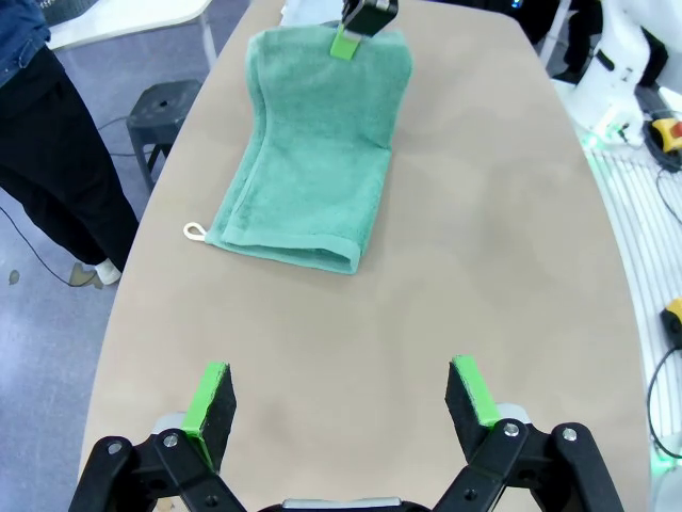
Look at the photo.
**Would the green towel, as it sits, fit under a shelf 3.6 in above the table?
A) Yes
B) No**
B

